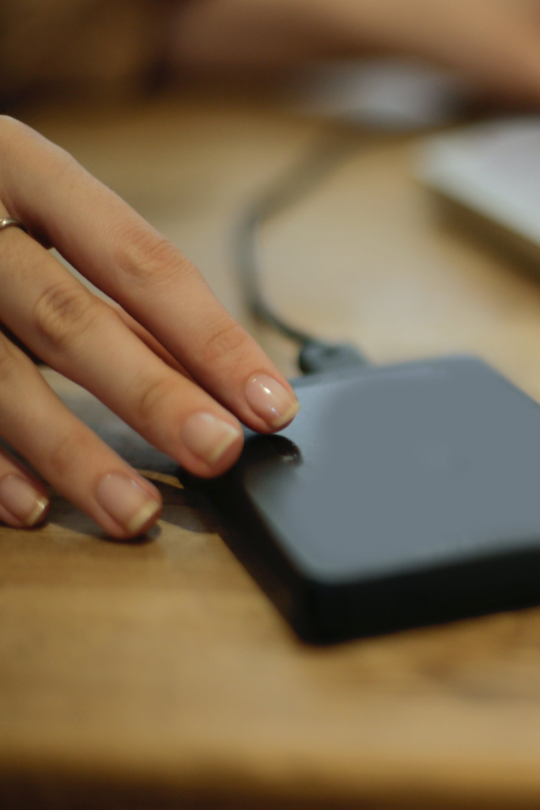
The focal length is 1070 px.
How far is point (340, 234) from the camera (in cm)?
38.1
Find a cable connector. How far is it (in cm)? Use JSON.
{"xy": [329, 357], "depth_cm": 27.7}
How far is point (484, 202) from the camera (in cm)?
36.2
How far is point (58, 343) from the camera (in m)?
0.240
